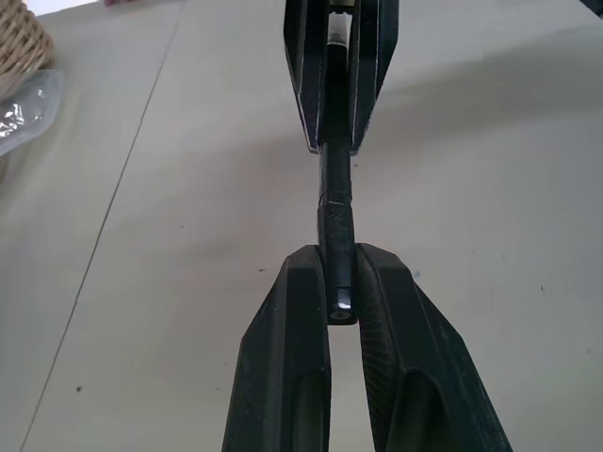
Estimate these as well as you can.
distance from camera to point [155, 98]?

Somewhere near 35.0 cm.

Which has the larger depth value, point [381, 261] or point [532, 40]?

My answer is point [532, 40].

point [371, 346] vs point [162, 264], which is further away

Point [162, 264] sits farther back.

What's the extra depth of point [164, 157] beyond point [555, 305]?

Looks like 12.5 cm.

Give the 3D distance separating point [532, 40] and point [155, 98].

Around 32.6 cm, point to point.

Determine the distance from point [164, 157] to point [371, 346].

The distance is about 26.2 cm.

